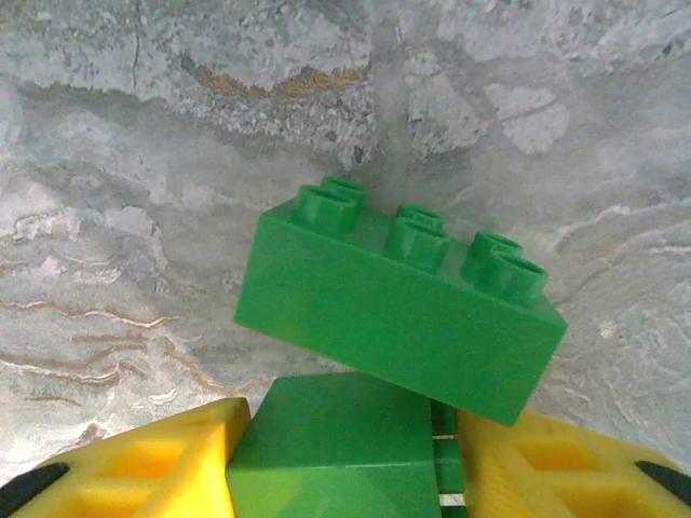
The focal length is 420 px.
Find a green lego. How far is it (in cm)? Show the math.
Location: (335, 448)
Edges: (240, 445), (433, 445)
Size in the image = 433 − 240 = 193 px
Physical size ≈ 3.6 cm
Depth = focal length × physical size / size in the image = 420 × 3.6 / 193 = 7.8 cm
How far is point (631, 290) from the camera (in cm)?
8.7
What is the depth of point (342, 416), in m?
0.09
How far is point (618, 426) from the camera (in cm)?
9.6
